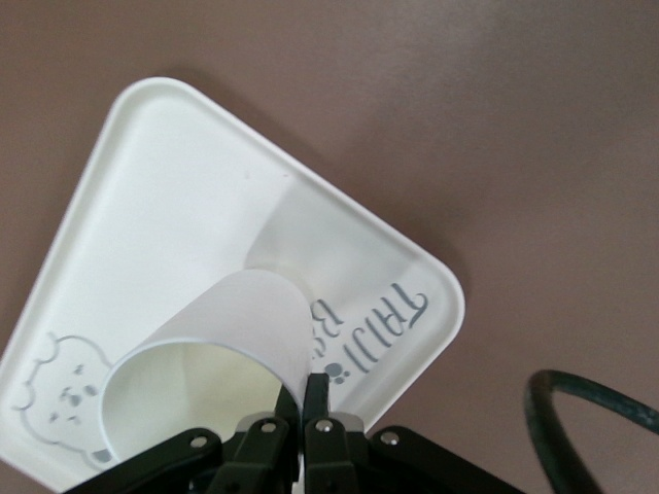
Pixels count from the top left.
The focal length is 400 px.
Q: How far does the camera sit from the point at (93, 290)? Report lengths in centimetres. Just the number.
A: 25.5
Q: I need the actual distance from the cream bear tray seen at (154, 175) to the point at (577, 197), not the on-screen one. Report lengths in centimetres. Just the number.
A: 22.8
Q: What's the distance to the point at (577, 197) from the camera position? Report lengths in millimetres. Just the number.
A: 202
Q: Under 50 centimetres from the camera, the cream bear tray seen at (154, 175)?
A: yes
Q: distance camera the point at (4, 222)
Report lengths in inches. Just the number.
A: 10.0
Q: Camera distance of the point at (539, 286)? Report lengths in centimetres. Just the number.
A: 21.7
